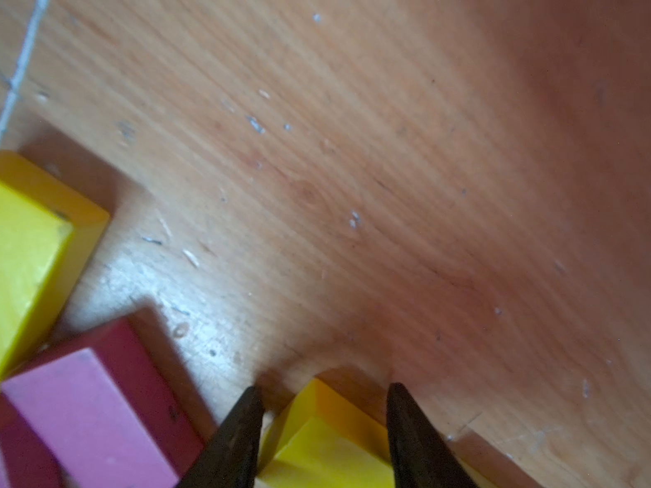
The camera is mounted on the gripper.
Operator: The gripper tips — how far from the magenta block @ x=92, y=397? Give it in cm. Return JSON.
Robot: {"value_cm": 6.9}
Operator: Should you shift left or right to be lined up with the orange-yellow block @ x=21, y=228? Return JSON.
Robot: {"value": "left"}
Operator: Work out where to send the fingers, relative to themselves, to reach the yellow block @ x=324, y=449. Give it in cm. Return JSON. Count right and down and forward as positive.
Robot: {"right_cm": -0.1, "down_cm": 0.2, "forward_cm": -1.3}
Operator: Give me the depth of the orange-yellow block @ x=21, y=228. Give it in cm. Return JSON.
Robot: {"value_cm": 6.6}
